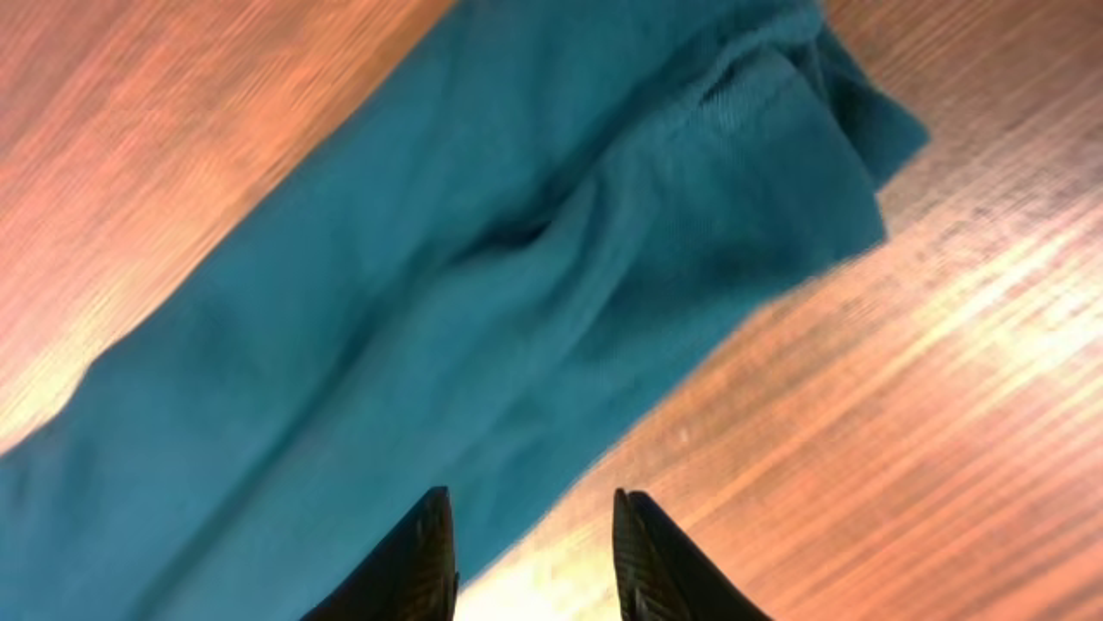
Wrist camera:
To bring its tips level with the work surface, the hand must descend 10.9 centimeters.
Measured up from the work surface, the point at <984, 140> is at 0.0 centimeters.
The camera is 19.4 centimeters above the work surface.
